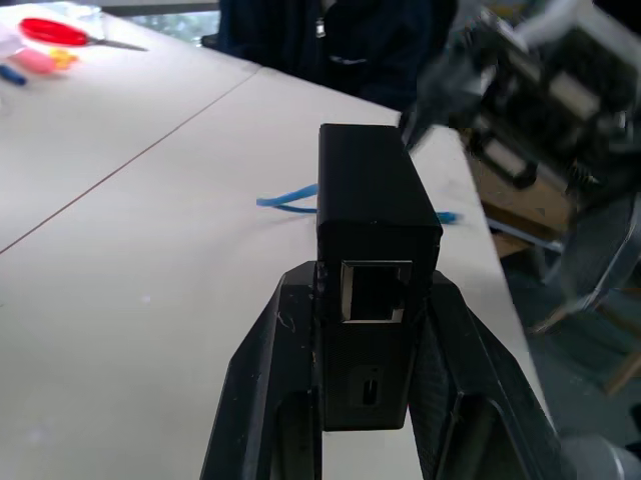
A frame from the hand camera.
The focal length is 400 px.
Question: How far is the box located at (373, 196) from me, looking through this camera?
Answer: ~8 cm.

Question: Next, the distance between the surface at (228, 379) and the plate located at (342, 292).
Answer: Not found.

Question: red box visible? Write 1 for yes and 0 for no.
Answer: 0

